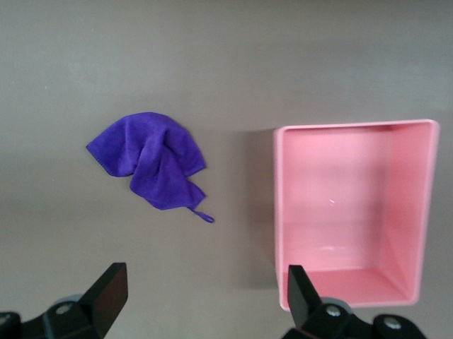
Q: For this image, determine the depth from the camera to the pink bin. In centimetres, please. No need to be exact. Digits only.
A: 53
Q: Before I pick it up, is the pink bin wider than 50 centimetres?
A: no
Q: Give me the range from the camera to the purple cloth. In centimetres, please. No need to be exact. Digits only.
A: 49
